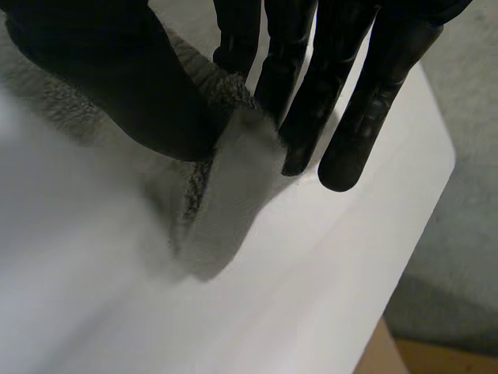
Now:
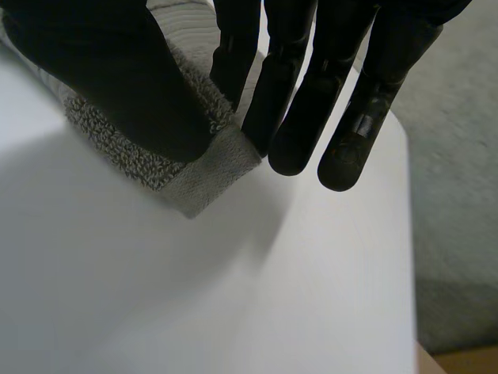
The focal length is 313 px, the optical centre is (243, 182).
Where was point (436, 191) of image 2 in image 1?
[465, 217]
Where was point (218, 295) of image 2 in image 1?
[280, 265]
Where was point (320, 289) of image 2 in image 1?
[331, 275]
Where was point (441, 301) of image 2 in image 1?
[433, 303]
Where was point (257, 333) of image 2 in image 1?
[293, 287]
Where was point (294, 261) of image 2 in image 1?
[322, 256]
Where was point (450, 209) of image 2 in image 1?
[471, 236]
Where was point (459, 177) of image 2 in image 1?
[490, 214]
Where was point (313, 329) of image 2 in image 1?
[320, 294]
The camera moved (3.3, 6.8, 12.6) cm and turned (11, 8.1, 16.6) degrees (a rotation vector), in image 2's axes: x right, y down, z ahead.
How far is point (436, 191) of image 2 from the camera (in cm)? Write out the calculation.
In image 1: (465, 217)
Lens distortion: small
Corrected for the turn = (465, 217) rotated by (-11, -8.1, -16.6) degrees = (417, 218)
Shift in y = 218 - 191 = 27 px
Pixels from centre = 218 - 182 = 36 px
Depth = (focal length × move down - pixels from centre × move ahead) / shift = (313 × 6.8 - 36 × 12.6) / 27 = (2128.4 - 453.6) / 27 = 1674.8 / 27 = 62.0 cm
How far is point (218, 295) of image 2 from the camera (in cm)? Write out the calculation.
In image 1: (280, 265)
Lens distortion: small
Corrected for the turn = (280, 265) rotated by (-11, -8.1, -16.6) degrees = (269, 323)
Shift in x = 269 - 218 = 51 px
Pixels from centre = 269 - 243 = 26 px
Depth = (focal length × move right - pixels from centre × move ahead) / shift = (313 × 3.3 - 26 × 12.6) / 51 = (1032.9 - 327.6) / 51 = 705.3 / 51 = 13.8 cm
